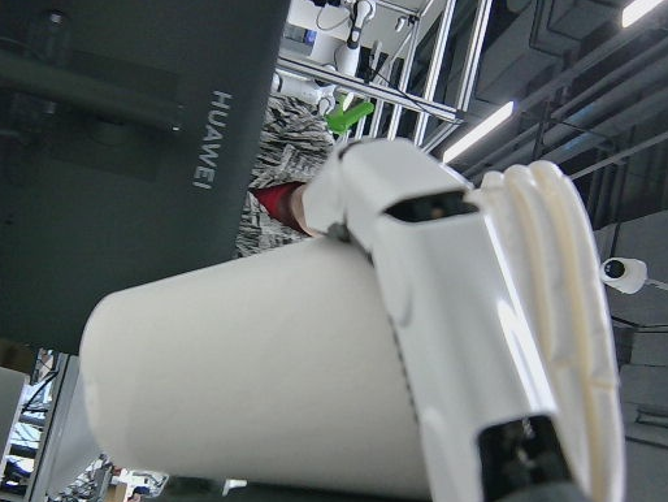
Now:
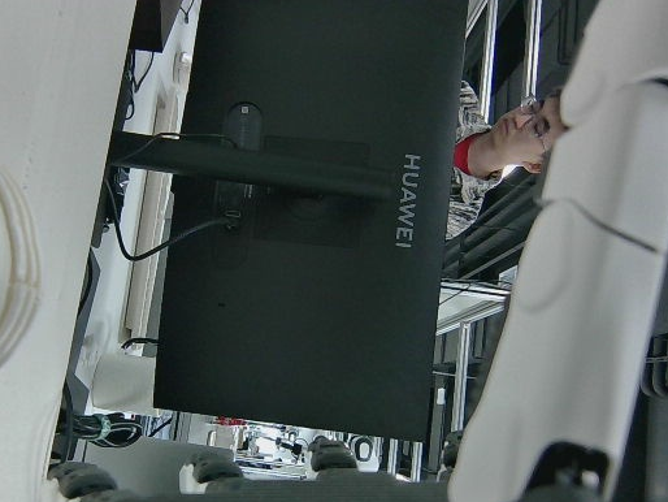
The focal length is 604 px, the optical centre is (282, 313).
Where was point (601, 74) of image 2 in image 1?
moved
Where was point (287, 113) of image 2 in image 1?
[100, 29]
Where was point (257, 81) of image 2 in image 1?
out of view
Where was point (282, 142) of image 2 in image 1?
[90, 59]
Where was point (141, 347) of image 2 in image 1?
out of view
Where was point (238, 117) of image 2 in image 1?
[47, 25]
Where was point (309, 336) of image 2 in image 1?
[96, 266]
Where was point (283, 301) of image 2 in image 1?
[73, 226]
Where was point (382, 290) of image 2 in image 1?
[175, 228]
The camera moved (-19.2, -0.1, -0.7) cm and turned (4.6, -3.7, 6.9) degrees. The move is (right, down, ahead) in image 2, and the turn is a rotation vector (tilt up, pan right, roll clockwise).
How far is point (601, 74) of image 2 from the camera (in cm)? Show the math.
In image 1: it moved, so can't triangulate
Estimated depth ≈ 9.9 cm
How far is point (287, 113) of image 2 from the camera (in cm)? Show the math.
In image 1: (100, 29)
Lens distortion: small
With the camera's turn undone = (100, 29) rotated by (-4.6, 3.7, -6.9) degrees = (119, 111)
Parallax in x = 119 - 287 = -168 px
Pixels from centre = 119 - 282 = -163 px
Depth = (focal length × move right - pixels from centre × move ahead) / parallax = (604 × (-19.2) - (-163) × (-0.7)) / (-168) = (-11596.8 - 114.1) / (-168) = -11710.9 / (-168) = 69.7 cm
